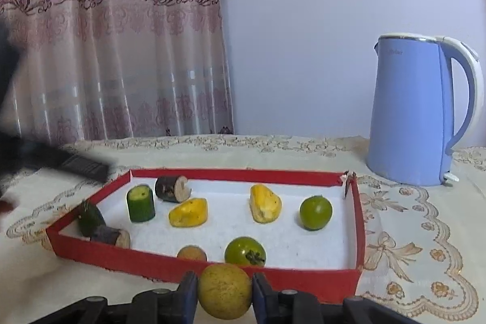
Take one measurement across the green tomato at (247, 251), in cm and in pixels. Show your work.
Physical size ≈ 3.3 cm
Edges: (225, 251), (265, 251)
Apparent size = 265 - 225 = 40 px
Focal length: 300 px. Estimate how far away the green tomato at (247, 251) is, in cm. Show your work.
Distance from the camera = focal length * physical size / apparent size = 300 * 3.3 / 40 = 24.8 cm
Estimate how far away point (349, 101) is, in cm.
109.6
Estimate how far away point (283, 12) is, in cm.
108.8
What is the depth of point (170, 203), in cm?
39.7
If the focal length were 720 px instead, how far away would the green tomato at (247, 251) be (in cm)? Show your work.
Distance from the camera = focal length * physical size / apparent size = 720 * 3.3 / 40 = 59.4 cm
